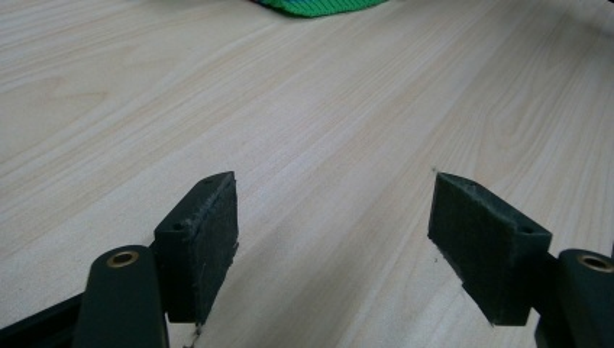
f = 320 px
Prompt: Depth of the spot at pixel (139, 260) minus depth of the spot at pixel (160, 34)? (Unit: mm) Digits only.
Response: -119

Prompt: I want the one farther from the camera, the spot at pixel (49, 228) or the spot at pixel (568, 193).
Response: spot at pixel (568, 193)

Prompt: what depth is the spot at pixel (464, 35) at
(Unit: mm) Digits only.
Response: 242

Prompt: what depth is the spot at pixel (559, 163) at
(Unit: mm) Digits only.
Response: 185

